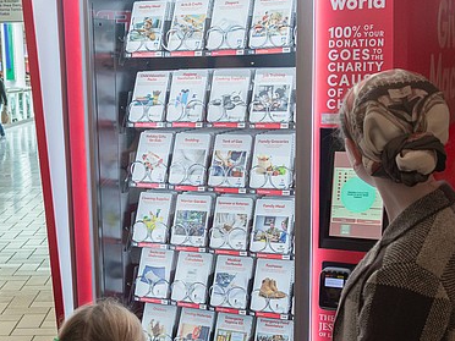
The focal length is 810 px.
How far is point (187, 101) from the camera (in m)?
2.766
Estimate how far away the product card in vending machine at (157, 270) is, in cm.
296.7
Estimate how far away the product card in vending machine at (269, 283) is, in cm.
274.2
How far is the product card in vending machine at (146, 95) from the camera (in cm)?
284.0
